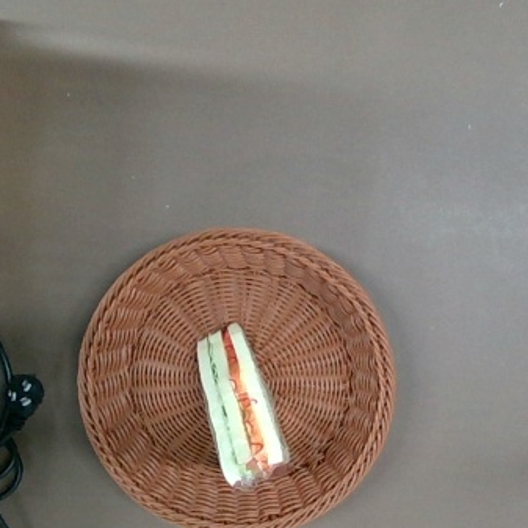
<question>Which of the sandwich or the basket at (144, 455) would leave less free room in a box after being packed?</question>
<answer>the basket</answer>
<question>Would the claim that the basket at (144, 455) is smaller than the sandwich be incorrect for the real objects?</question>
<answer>yes</answer>
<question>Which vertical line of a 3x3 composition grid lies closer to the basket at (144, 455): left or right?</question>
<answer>left</answer>
